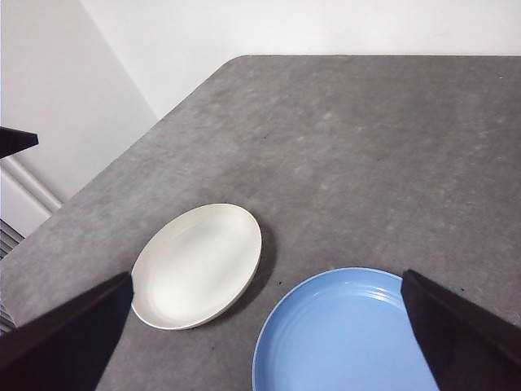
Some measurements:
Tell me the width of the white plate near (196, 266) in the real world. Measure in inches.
7.7 inches.
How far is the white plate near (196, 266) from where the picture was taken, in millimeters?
523 millimeters.
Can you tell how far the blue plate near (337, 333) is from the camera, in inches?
15.3 inches.
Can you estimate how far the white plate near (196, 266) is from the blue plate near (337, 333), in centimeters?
22.4 centimeters.
